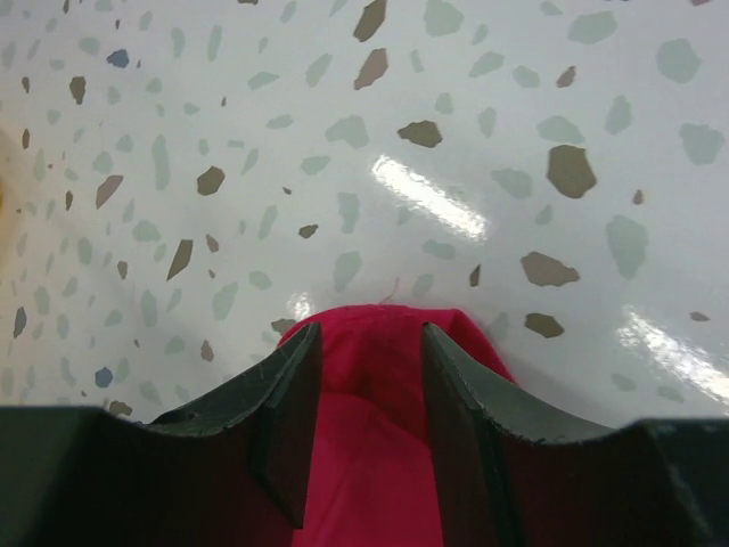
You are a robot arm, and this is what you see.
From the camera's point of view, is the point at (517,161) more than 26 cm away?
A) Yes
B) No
B) No
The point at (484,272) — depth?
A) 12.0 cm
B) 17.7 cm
B) 17.7 cm
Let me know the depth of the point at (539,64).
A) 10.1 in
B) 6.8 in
B) 6.8 in
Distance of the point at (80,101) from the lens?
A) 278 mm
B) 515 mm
A) 278 mm
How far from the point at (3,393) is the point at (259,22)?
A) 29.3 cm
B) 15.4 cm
A) 29.3 cm
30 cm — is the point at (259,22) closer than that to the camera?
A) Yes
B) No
A) Yes
